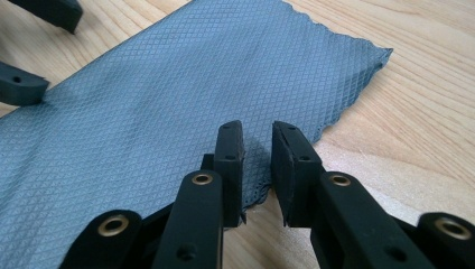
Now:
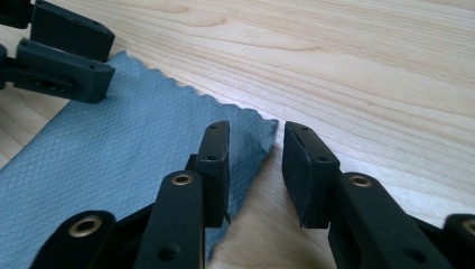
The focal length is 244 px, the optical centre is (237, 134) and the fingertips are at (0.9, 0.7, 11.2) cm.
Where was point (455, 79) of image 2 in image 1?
out of view
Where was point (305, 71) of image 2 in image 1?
[404, 27]
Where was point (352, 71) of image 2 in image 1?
[445, 36]
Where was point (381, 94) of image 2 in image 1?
[469, 56]
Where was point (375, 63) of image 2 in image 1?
[466, 34]
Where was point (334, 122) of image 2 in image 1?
[428, 68]
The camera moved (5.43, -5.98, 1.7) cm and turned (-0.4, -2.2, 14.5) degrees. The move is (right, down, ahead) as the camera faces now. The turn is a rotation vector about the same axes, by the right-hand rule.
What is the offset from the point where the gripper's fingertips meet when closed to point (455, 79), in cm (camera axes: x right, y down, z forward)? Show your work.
In image 1: out of view, so can't triangulate
Depth ≈ 11.6 cm
Right of the camera ≈ 10.5 cm
Down from the camera ≈ -2.7 cm
Offset = (right, down, depth) - fingertips = (10.5, -2.7, 11.6) - (0.9, 0.7, 11.2) = (9.6, -3.4, 0.4) cm
Between the fingers? no
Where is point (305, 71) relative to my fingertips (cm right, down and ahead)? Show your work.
In image 1: (404, 27)
Lens distortion: small
Corrected for the turn = (404, 27) rotated by (0.4, 2.2, -14.5) degrees = (385, -19)
Shift in y = -19 - 71 = -90 px
Pixels from centre = -19 - 134 = -153 px
Depth = (focal length * move down - pixels from centre * move ahead) / shift = (244 * (-5.98) - (-153) * 1.7) / (-90) = (-1459.12 - (-260.1)) / (-90) = -1199.02 / (-90) = 13.3 cm
Right of the camera = (x - centre x) * depth / focal length = (305 - 237) * 13.3 / 244 = 3.7 cm
Down from the camera = (y - centre y) * depth / focal length = (71 - 134) * 13.3 / 244 = -3.4 cm
Offset = (right, down, depth) - fingertips = (3.7, -3.4, 13.3) - (0.9, 0.7, 11.2) = (2.8, -4.1, 2.1) cm
Between the fingers? no
